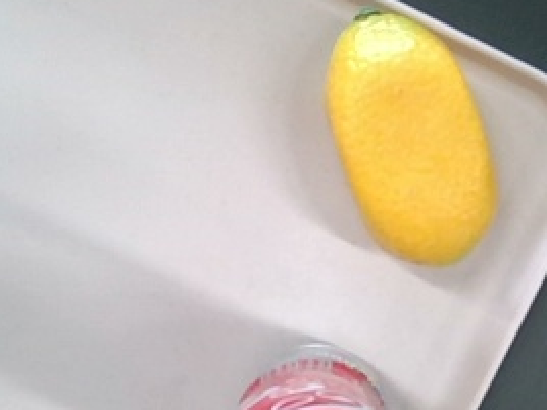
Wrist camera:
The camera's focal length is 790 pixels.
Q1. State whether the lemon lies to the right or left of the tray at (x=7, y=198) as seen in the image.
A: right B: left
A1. A

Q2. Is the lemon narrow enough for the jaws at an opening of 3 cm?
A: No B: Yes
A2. A

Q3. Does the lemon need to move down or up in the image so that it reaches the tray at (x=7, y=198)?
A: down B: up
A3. A

